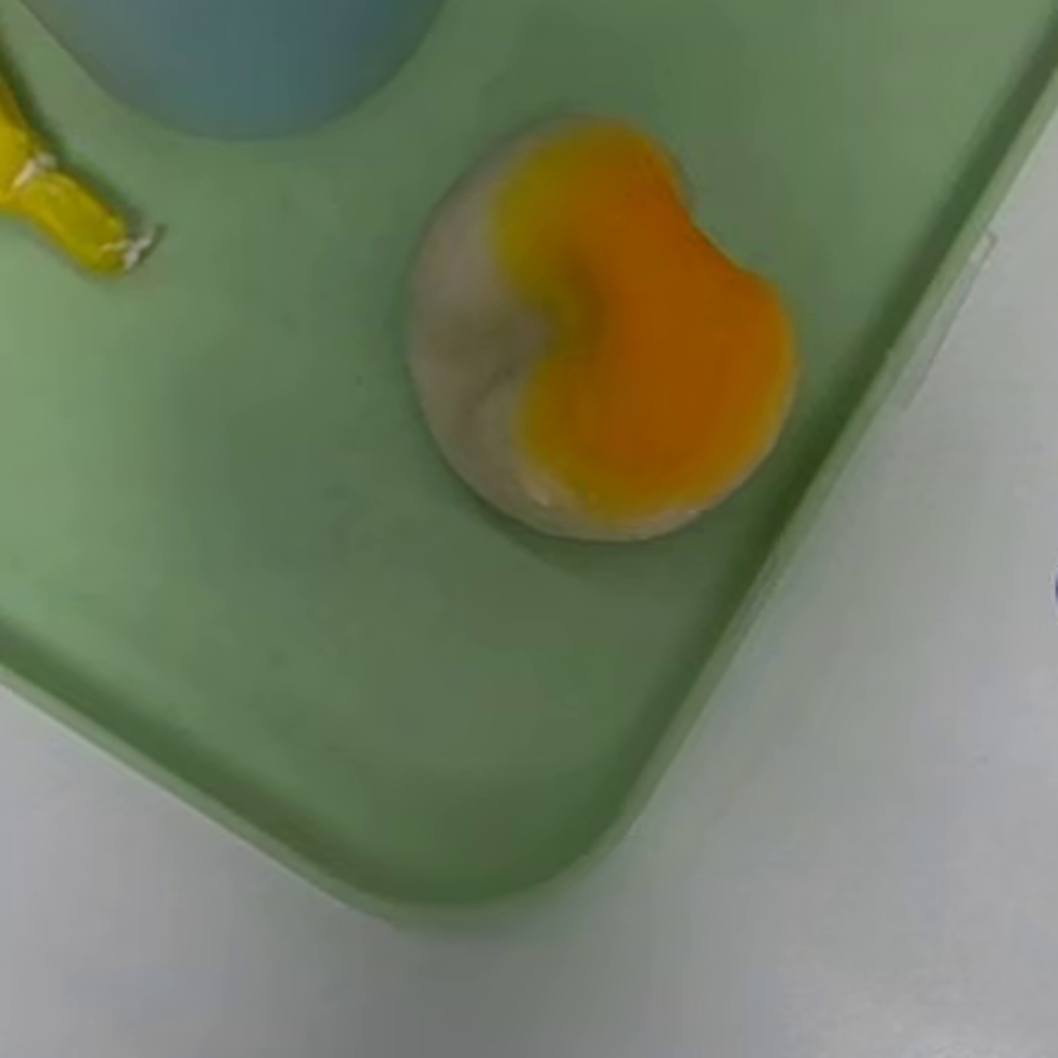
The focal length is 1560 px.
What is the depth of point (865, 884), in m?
0.24
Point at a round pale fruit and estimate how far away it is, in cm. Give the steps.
Position in the image: (599, 350)
Endpoints: (460, 184), (712, 504)
Apparent span = √((712 − 460)² + (504 − 184)²) = 407 px
Real span ≈ 5.7 cm
Depth = focal length × real span / apparent span = 1560 × 5.7 / 407 = 21.8 cm
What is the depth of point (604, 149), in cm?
20.6
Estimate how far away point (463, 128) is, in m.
0.26
